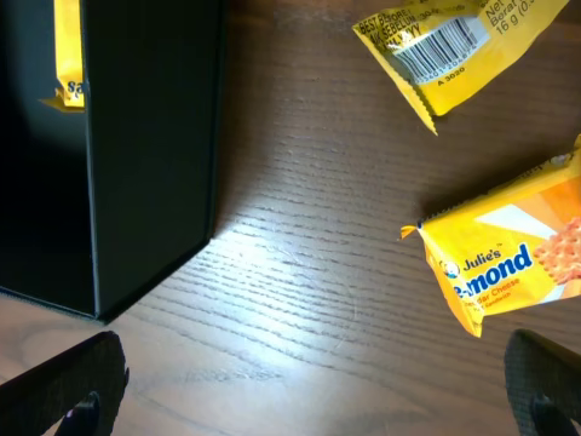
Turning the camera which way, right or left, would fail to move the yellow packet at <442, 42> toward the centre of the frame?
left
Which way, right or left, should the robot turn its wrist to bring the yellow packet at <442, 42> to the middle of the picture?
right
